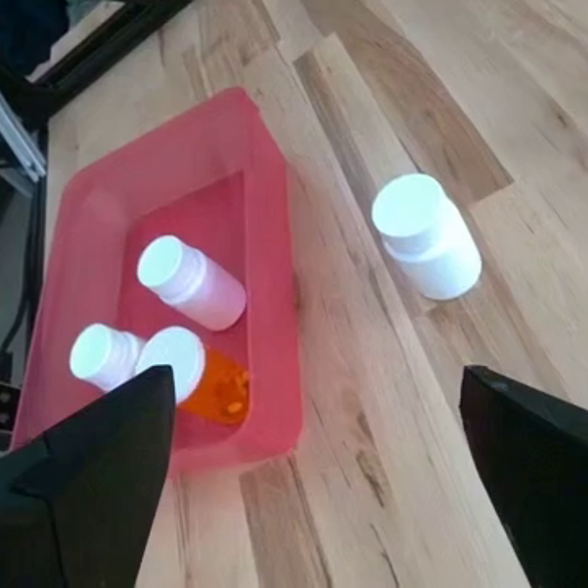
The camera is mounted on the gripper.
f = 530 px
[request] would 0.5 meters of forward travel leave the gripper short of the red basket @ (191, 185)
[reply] No.
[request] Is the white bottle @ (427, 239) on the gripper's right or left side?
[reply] Right.
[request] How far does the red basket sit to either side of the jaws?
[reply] Left: 0.082 meters.
